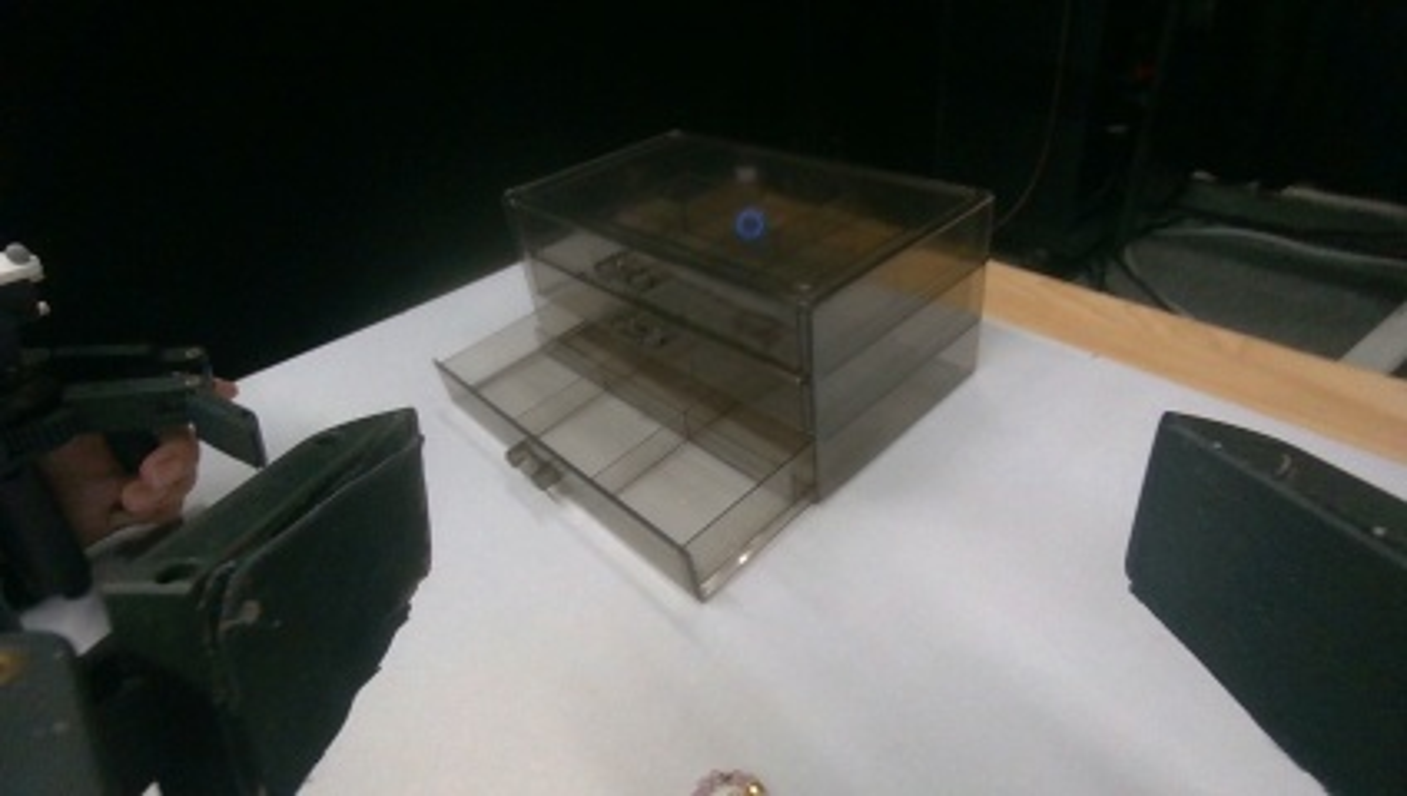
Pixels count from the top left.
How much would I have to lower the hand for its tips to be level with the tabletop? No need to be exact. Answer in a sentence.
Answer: The tool tip's height over the tabletop is 17 centimetres.
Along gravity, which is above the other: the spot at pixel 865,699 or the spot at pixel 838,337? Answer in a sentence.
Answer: Of the spot at pixel 865,699 and the spot at pixel 838,337, the spot at pixel 838,337 is higher.
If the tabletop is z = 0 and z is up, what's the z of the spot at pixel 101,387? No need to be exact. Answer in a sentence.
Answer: Measured up from the tabletop, the spot at pixel 101,387 is at 10 centimetres.
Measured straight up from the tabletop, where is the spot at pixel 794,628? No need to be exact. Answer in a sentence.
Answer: Relative to the tabletop, the height of the spot at pixel 794,628 is 0 centimetres.
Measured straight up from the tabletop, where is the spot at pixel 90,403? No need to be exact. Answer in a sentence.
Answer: The spot at pixel 90,403 is 10 centimetres above the tabletop.
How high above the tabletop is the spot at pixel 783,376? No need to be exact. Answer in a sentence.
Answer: Measured up from the tabletop, the spot at pixel 783,376 is at 6 centimetres.
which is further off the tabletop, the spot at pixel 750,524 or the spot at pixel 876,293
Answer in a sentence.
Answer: Of the spot at pixel 750,524 and the spot at pixel 876,293, the spot at pixel 876,293 is higher.
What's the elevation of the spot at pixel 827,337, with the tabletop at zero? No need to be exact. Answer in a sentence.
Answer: The spot at pixel 827,337 is 9 centimetres above the tabletop.
